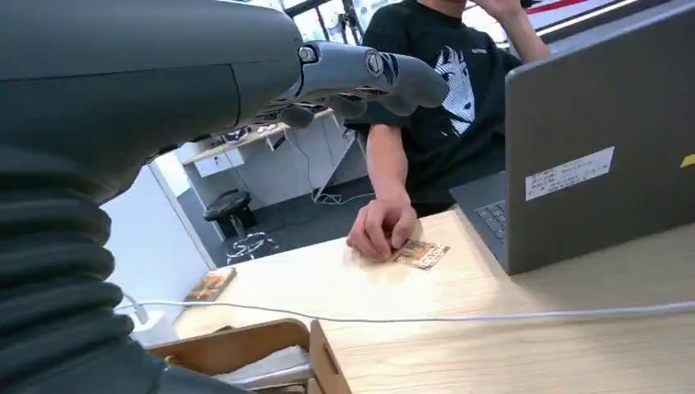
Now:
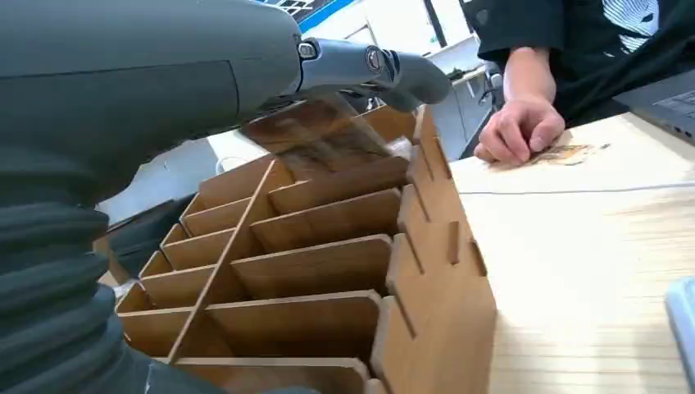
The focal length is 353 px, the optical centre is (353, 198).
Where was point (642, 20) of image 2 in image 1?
[464, 107]
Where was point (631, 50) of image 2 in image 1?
[459, 132]
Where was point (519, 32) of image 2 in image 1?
[376, 111]
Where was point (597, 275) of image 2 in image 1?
out of view
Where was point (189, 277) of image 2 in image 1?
out of view
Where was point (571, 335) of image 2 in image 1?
out of view
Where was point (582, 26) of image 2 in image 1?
[424, 109]
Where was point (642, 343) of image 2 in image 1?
out of view
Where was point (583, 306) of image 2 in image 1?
out of view
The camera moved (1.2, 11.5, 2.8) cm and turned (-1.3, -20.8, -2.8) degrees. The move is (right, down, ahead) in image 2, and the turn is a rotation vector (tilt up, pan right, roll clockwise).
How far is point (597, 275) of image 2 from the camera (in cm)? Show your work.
Same point in image 1: out of view, so can't triangulate
Depth ≈ 19.3 cm
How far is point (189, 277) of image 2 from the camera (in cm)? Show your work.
Same point in image 1: out of view, so can't triangulate
Depth ≈ 19.6 cm
